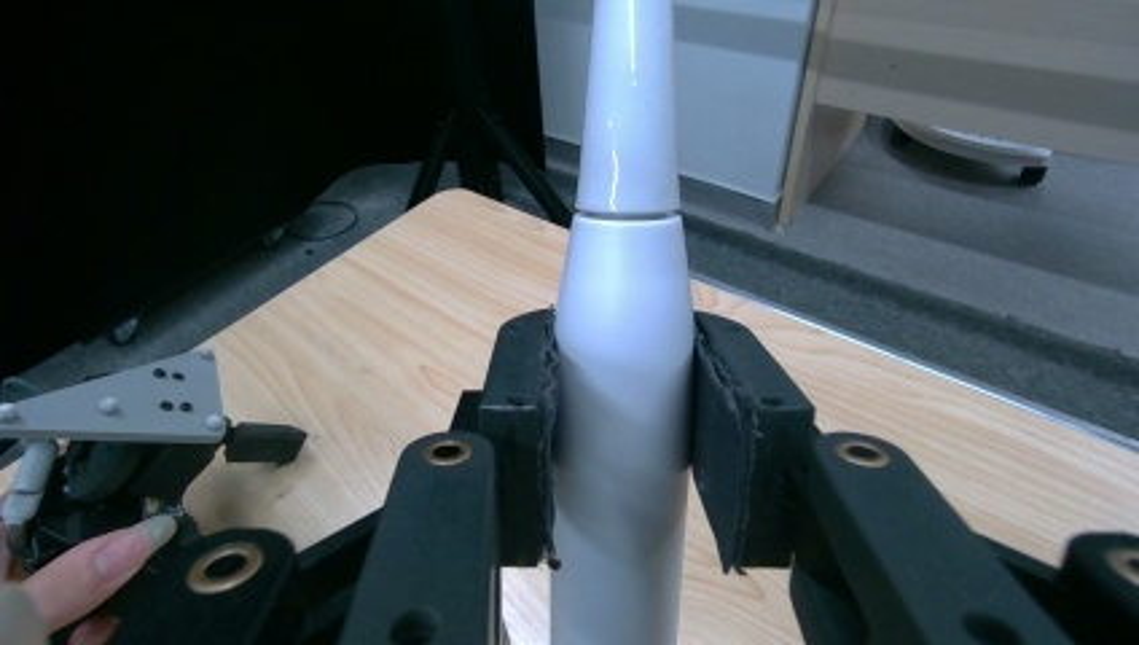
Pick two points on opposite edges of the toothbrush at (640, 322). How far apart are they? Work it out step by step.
Real span ≈ 2.2 cm
Opposite edges: (554, 321), (694, 323)
Span in pixels = √((694 − 554)² + (323 − 321)²) = 140 px
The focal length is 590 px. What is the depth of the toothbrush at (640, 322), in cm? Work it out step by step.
Distance from the camera = focal length × real span / span in pixels = 590 × 2.2 / 140 = 9.3 cm
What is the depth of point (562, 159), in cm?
172.2
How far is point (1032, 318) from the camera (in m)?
1.151
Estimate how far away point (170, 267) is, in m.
1.284
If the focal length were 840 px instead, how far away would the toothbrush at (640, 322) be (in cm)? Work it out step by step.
Distance from the camera = focal length × real span / span in pixels = 840 × 2.2 / 140 = 13.2 cm
